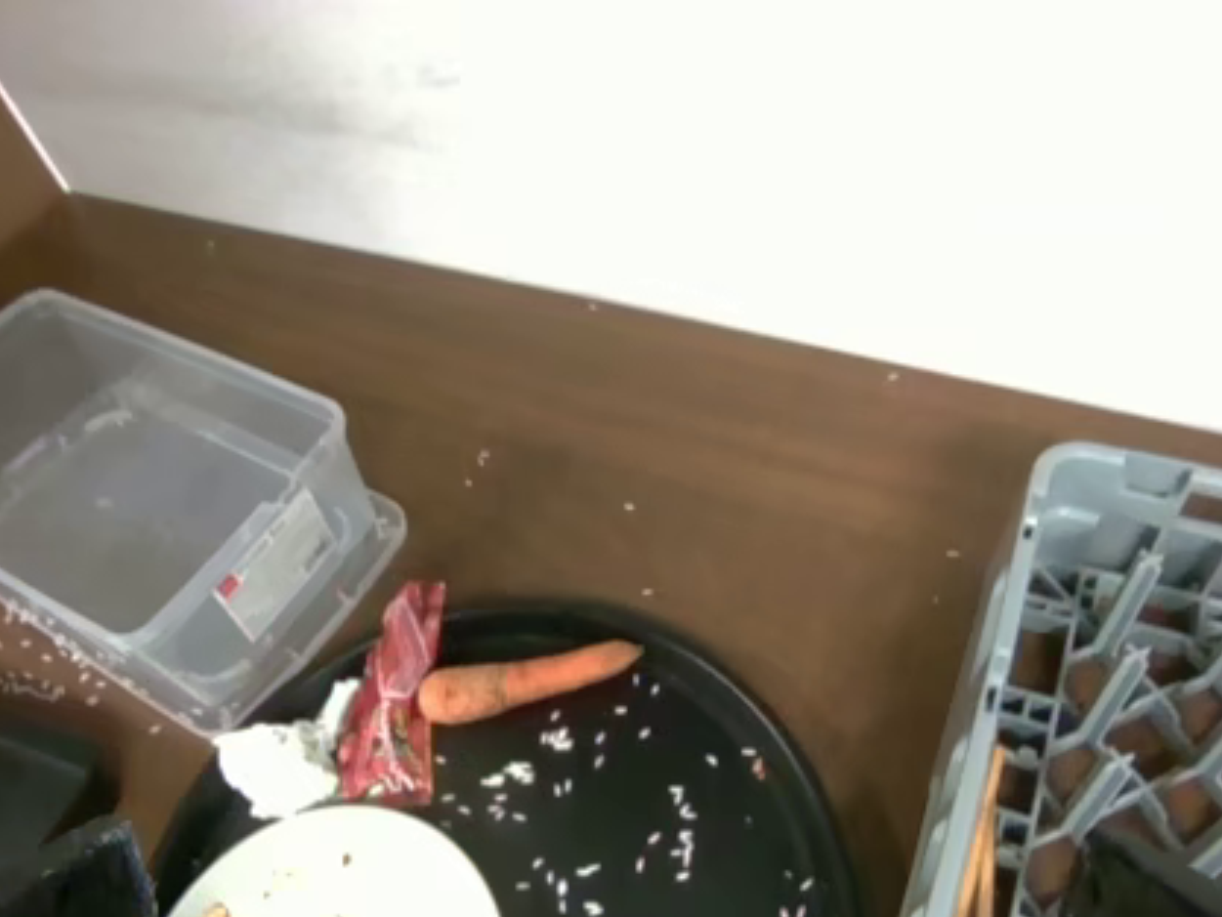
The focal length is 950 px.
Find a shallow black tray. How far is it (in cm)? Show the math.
Location: (766, 859)
Opposite edges: (443, 829), (833, 829)
Apparent size = 833 − 443 = 390 px
Real size ≈ 20.2 cm
Distance from the camera = focal length × real size ÷ apparent size = 950 × 20.2 ÷ 390 = 49.2 cm
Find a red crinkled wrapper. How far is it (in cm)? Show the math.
Location: (388, 728)
Opposite edges: (383, 800), (396, 596)
Apparent size = √((396 − 383)² + (800 − 596)²) = 204 px
Real size ≈ 11.6 cm
Distance from the camera = focal length × real size ÷ apparent size = 950 × 11.6 ÷ 204 = 54.0 cm
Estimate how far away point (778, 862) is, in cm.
47.4
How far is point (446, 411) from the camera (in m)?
0.707
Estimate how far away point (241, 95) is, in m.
0.763
